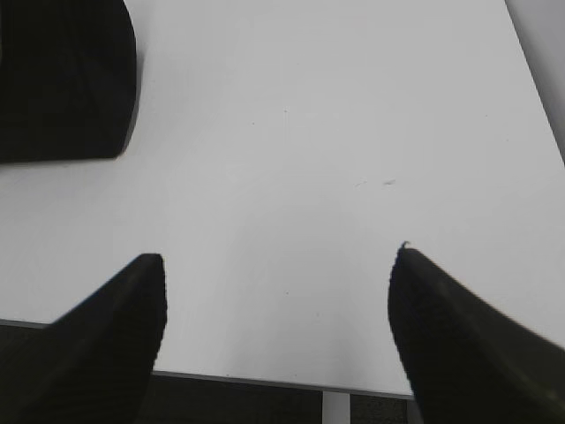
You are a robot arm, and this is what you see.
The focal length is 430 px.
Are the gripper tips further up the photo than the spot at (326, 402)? yes
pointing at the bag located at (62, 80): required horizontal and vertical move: left by 0.154 metres, up by 0.018 metres
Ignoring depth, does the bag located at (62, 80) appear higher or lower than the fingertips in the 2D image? higher
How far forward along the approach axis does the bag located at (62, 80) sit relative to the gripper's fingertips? about 0.228 metres
